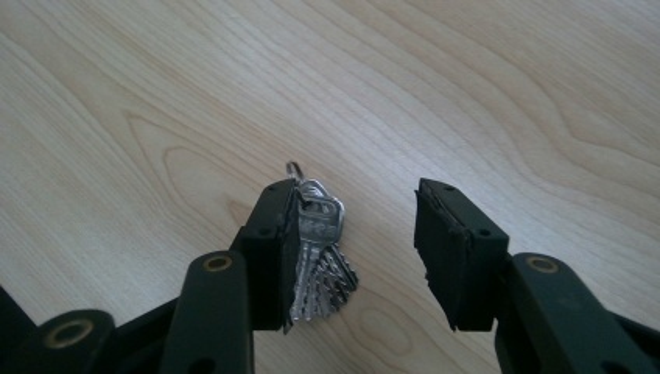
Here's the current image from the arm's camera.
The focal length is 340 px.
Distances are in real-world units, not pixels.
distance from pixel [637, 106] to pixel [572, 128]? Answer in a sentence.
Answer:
They're about 30 millimetres apart.
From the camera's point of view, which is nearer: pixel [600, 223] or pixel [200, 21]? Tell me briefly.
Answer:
Should be pixel [600, 223].
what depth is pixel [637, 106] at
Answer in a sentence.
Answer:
The camera is 151 millimetres from pixel [637, 106].
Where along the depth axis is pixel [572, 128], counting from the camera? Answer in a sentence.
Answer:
The camera is 151 millimetres from pixel [572, 128].
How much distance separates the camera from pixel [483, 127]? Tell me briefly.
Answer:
Roughly 155 millimetres.
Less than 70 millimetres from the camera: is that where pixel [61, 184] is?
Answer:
no
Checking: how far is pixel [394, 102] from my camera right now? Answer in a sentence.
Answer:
It's roughly 160 millimetres from the lens.
